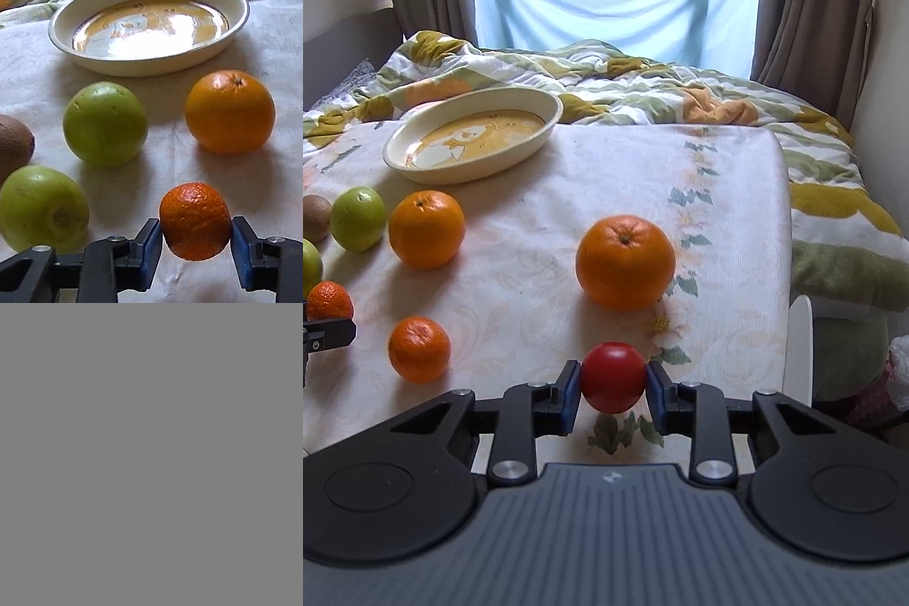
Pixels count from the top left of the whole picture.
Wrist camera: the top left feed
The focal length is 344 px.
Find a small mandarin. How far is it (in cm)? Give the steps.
Pixel: (195, 220)
Opposite edges: (183, 184), (208, 259)
Span in the image = sqrt((208 - 183)**2 + (259 - 184)**2) = 79 px
Real span ~ 3.3 cm
Depth = focal length * real span / span in the image = 344 * 3.3 / 79 = 14.4 cm
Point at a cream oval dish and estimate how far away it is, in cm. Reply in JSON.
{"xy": [150, 29], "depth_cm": 33.0}
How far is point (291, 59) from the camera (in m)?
0.301
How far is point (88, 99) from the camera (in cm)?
19.6
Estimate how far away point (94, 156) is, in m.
0.201
